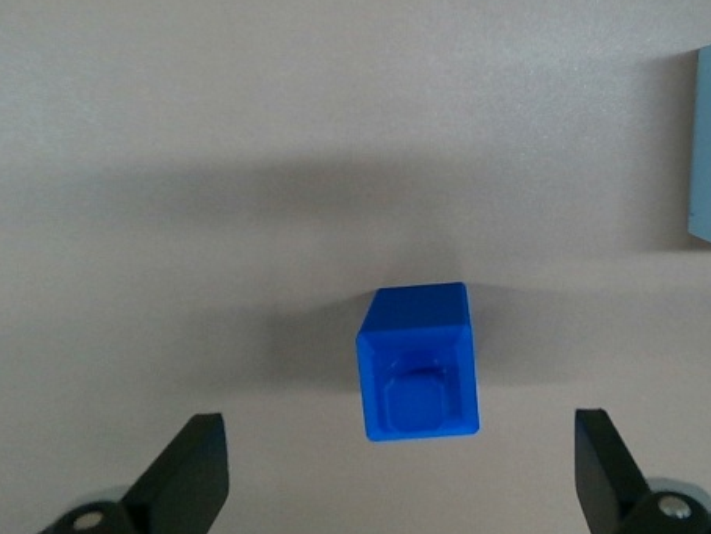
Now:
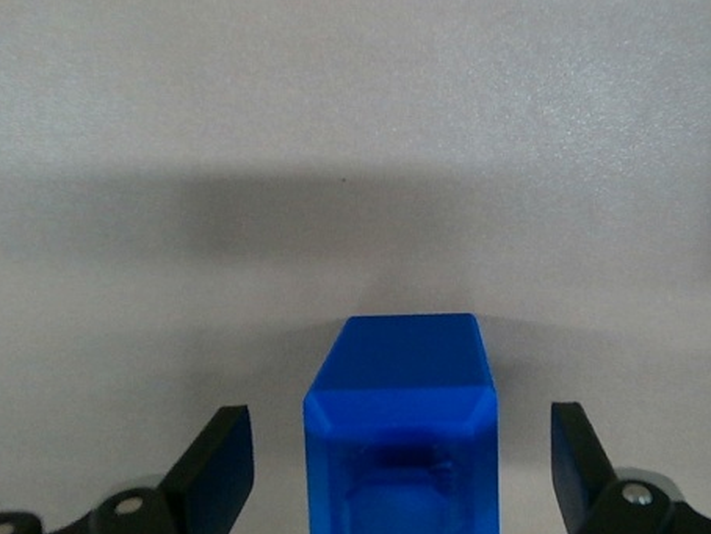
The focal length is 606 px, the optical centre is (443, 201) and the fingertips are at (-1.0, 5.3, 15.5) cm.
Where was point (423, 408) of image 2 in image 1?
[428, 338]
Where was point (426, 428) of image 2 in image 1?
[431, 349]
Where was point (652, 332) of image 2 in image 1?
[586, 290]
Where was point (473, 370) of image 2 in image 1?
[460, 316]
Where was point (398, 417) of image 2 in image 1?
[413, 344]
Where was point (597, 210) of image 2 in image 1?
[545, 207]
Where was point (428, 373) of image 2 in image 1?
[431, 319]
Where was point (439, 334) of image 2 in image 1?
[440, 296]
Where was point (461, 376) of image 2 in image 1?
[452, 319]
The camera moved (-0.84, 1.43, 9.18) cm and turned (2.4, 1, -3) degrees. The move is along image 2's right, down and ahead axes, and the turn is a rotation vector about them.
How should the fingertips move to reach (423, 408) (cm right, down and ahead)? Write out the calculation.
Match in image 1: (428, 338)
Lens distortion: small
Corrected for the turn = (428, 338) rotated by (-2.4, -1, 3) degrees = (409, 364)
Shift in y = 364 - 408 = -44 px
Pixels from centre = 364 - 201 = 163 px
Depth = (focal length × move down - pixels from centre × move ahead) / shift = (606 × 1.43 - 163 × 9.18) / (-44) = (866.58 - 1496.34) / (-44) = -629.76 / (-44) = 14.3 cm
Right of the camera = (x - centre x) × depth / focal length = (423 - 443) × 14.3 / 606 = -0.5 cm
Down from the camera = (y - centre y) × depth / focal length = (408 - 201) × 14.3 / 606 = 4.9 cm
From the fingertips = (right, down, depth) - fingertips = (-0.5, 4.9, 14.3) - (-1.0, 5.3, 15.5) = (0.5, -0.4, -1.2) cm
Between the fingers? yes
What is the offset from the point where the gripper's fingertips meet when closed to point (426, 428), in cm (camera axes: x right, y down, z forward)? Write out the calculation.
Match in image 1: (431, 349)
Lens distortion: small
Corrected for the turn = (431, 349) rotated by (-2.4, -1, 3) degrees = (412, 375)
Shift in y = 375 - 428 = -53 px
Pixels from centre = 375 - 201 = 174 px
Depth = (focal length × move down - pixels from centre × move ahead) / shift = (606 × 1.43 - 174 × 9.18) / (-53) = (866.58 - 1597.32) / (-53) = -730.74 / (-53) = 13.8 cm
Right of the camera = (x - centre x) × depth / focal length = (426 - 443) × 13.8 / 606 = -0.4 cm
Down from the camera = (y - centre y) × depth / focal length = (428 - 201) × 13.8 / 606 = 5.2 cm
From the fingertips = (right, down, depth) - fingertips = (-0.4, 5.2, 13.8) - (-1.0, 5.3, 15.5) = (0.6, -0.1, -1.7) cm
Between the fingers? yes
